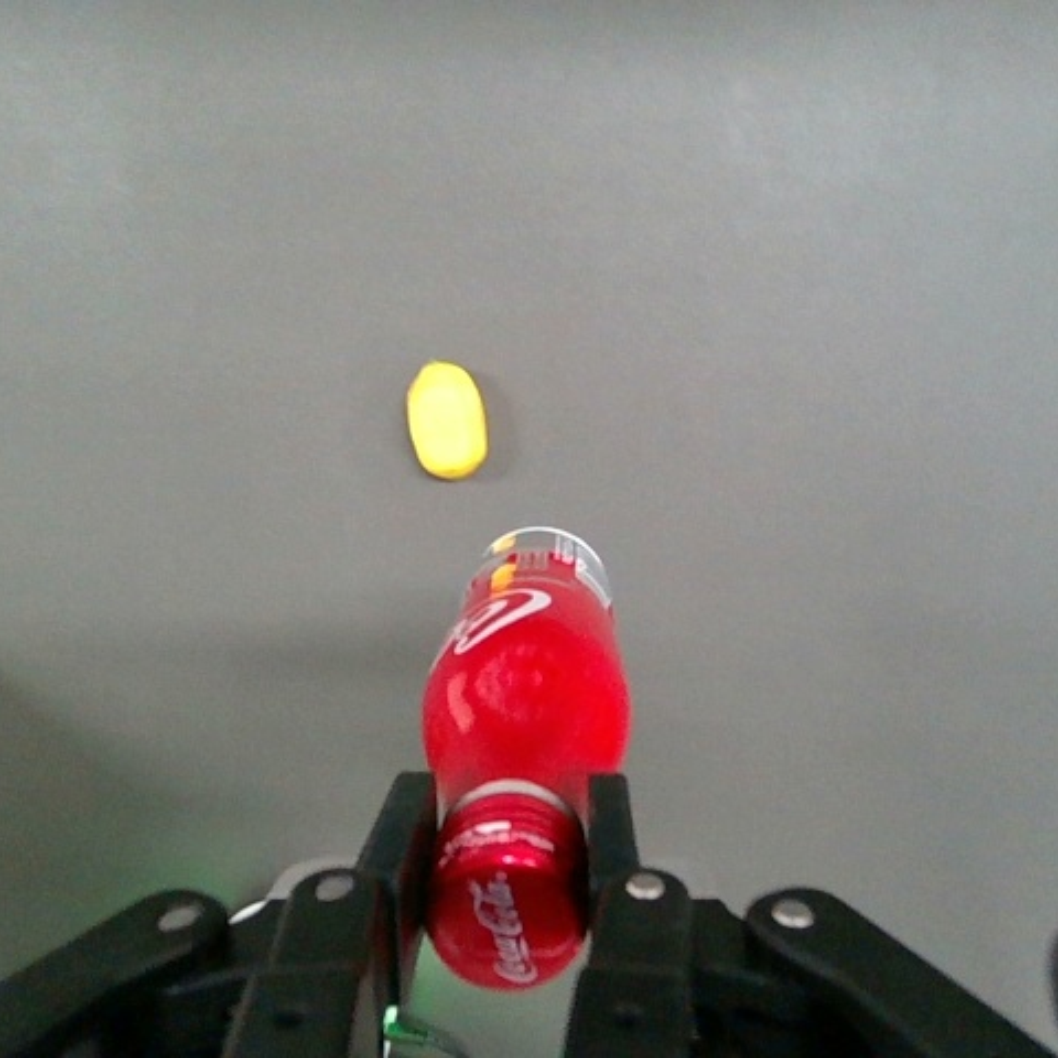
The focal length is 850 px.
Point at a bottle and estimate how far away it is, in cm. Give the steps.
Position in the image: (525, 688)
Endpoints: (428, 758), (620, 758)
Apparent size = 620 - 428 = 192 px
Actual size ~ 4.1 cm
Depth = focal length * actual size / apparent size = 850 * 4.1 / 192 = 18.2 cm
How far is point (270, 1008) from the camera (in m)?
0.079
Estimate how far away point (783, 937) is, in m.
0.098
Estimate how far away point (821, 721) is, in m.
0.671
